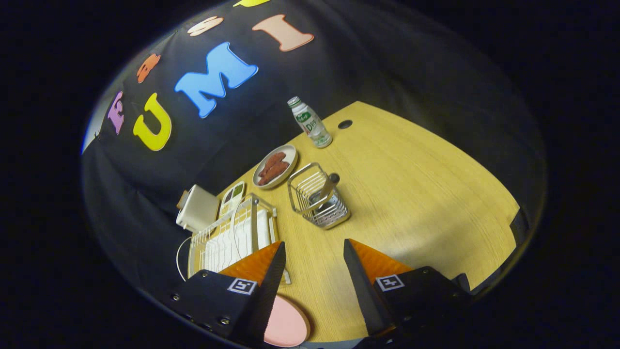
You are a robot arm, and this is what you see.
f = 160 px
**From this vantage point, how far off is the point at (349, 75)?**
0.548 m

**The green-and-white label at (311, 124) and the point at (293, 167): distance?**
0.166 m

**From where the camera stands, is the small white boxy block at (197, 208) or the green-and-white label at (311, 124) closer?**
The green-and-white label

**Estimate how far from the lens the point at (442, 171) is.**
0.232 m

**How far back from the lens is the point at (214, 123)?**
0.566 m

